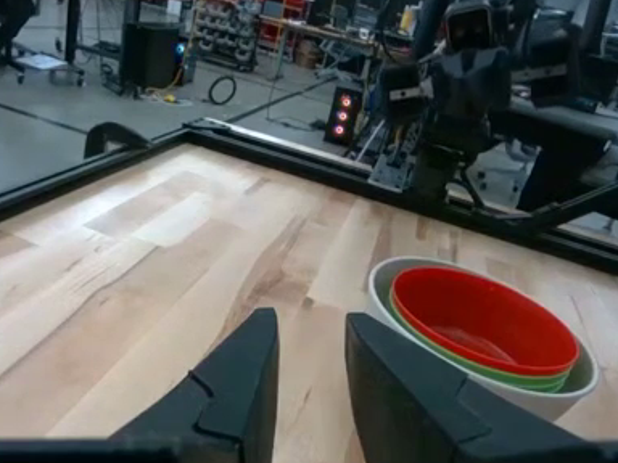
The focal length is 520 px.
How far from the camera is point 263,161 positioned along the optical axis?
827 millimetres

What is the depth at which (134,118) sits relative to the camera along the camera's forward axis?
11.016ft

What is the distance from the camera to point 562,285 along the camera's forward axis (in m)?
0.69

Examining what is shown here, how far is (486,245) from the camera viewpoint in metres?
0.75

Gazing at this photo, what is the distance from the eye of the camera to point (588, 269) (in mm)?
756

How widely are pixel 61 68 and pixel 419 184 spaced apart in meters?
3.70

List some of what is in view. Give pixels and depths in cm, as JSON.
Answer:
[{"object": "red bowl", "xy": [478, 320], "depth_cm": 40.4}]

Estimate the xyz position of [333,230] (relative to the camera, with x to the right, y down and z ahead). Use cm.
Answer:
(3.0, -0.1, 65.3)

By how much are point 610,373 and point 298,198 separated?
41.0 cm

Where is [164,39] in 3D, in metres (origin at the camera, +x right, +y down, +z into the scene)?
(-1.080, -1.437, 3.841)

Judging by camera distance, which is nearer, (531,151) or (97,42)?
(531,151)

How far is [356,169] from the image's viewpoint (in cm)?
83.3

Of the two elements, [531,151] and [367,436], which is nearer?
[367,436]

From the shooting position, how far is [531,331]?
38.0 centimetres

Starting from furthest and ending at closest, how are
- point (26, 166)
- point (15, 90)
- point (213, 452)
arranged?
point (15, 90), point (26, 166), point (213, 452)

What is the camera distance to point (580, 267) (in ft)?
2.48

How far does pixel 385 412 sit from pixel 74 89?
4.08 m

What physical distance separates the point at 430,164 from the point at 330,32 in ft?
11.53
